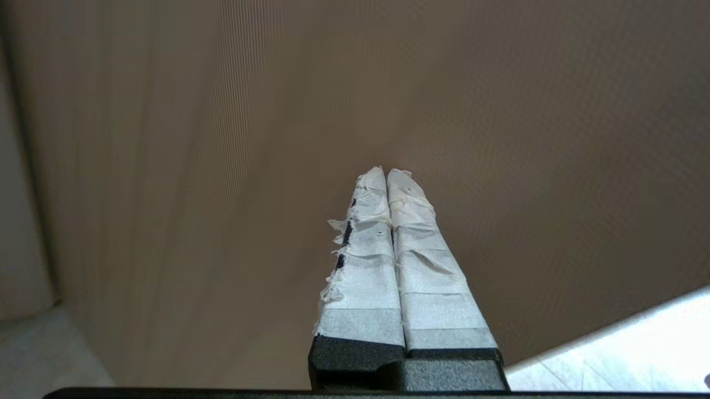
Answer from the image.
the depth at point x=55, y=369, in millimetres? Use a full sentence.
In this image, the depth of point x=55, y=369 is roughly 651 mm.
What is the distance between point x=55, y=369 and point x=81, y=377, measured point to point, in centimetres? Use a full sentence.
Taking depth into account, point x=55, y=369 and point x=81, y=377 are 4.5 cm apart.
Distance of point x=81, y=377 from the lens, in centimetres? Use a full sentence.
The distance from the camera to point x=81, y=377 is 66.1 cm.
